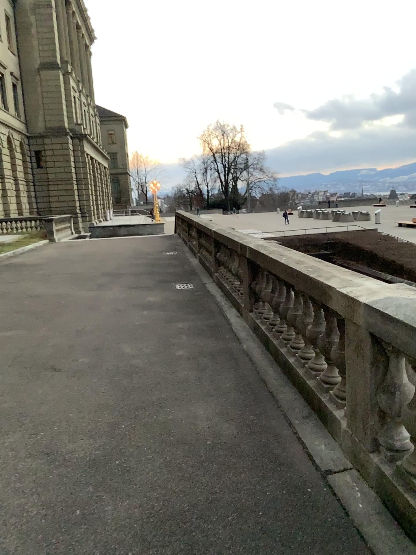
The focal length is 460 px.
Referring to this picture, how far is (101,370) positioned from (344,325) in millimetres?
2616

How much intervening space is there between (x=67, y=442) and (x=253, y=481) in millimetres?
1336

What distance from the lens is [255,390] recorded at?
3943mm

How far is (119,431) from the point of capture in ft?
10.9

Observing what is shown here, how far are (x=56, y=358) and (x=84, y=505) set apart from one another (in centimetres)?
253

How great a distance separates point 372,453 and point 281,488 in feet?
1.79

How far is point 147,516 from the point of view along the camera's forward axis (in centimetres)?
243

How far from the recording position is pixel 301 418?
3404 millimetres

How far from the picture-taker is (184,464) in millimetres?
2898

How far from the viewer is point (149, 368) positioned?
4523 millimetres

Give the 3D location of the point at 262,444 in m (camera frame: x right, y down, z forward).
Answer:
(0.37, 1.16, 3.09)

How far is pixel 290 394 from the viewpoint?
3822mm

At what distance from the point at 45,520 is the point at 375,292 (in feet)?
7.02

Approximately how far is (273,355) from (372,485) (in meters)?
2.24

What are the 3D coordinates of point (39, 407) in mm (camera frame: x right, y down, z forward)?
(-1360, 1101, 3732)

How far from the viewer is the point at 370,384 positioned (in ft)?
8.27

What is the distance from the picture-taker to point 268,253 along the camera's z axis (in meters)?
4.41

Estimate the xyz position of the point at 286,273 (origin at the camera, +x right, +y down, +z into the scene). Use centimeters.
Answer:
(67, 1, 391)
